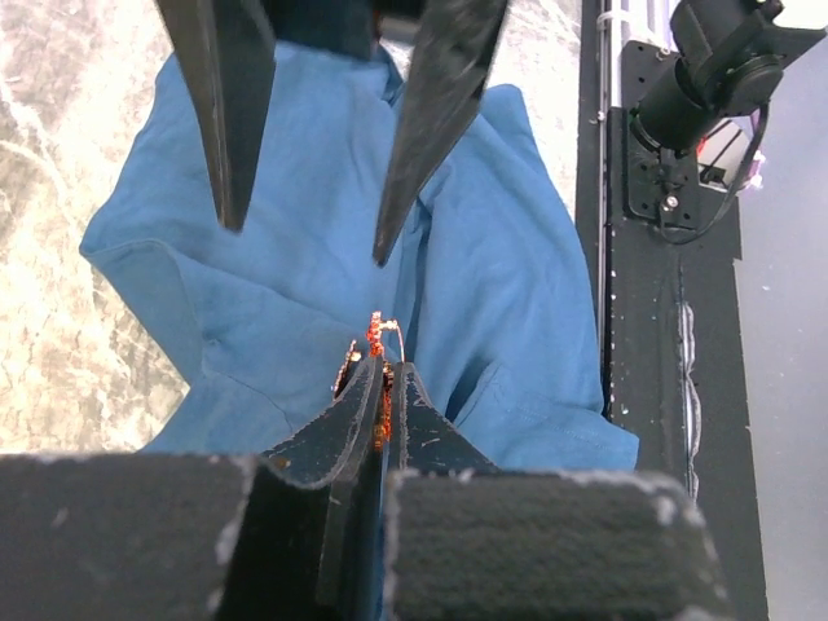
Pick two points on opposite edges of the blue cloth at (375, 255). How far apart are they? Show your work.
Actual size ≈ 36.3 cm
Edge pixels: (83, 241), (583, 265)
Size in the image = √((583 − 83)² + (265 − 241)²) = 501 px
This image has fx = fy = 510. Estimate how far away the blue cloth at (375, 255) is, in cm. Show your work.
Depth = focal length × actual size ÷ size in the image = 510 × 36.3 ÷ 501 = 37.0 cm
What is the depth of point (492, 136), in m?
0.404
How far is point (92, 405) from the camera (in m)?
0.313
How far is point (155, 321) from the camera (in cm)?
33.1
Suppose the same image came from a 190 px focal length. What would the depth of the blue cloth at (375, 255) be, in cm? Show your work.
Depth = focal length × actual size ÷ size in the image = 190 × 36.3 ÷ 501 = 13.8 cm
